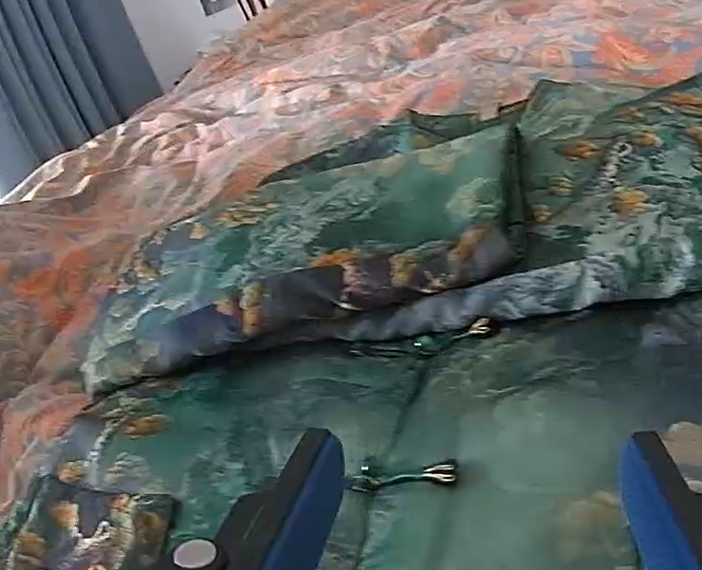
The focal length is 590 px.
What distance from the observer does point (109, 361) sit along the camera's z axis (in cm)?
39.5

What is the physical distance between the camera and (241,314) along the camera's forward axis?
1.174ft

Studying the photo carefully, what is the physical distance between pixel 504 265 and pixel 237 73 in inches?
49.98

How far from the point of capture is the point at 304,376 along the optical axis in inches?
12.46

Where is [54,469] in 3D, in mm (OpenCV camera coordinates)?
(-199, 117, 334)

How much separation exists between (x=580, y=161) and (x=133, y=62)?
2557 mm

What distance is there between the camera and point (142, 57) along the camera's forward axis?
2.46 m

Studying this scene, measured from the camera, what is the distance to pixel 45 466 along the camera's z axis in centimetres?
34.3

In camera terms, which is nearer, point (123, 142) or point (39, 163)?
point (123, 142)

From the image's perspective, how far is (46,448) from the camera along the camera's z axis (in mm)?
392

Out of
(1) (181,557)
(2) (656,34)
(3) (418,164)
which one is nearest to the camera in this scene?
(1) (181,557)

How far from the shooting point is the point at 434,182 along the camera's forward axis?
369 mm

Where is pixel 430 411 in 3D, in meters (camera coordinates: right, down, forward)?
(0.034, 0.056, 0.254)

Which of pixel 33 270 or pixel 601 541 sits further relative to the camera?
pixel 33 270

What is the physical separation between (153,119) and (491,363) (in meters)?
1.25

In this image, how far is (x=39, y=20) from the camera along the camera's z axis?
195.2 cm

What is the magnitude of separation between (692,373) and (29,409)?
1.609ft

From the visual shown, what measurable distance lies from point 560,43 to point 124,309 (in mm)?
569

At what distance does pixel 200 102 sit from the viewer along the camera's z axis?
1.24 metres

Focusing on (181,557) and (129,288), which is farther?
(129,288)

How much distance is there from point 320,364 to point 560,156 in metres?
0.19

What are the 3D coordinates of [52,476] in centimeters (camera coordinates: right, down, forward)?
(-19.9, 11.9, 32.8)

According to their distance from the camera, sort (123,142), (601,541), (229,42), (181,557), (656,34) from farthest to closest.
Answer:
1. (229,42)
2. (123,142)
3. (656,34)
4. (601,541)
5. (181,557)
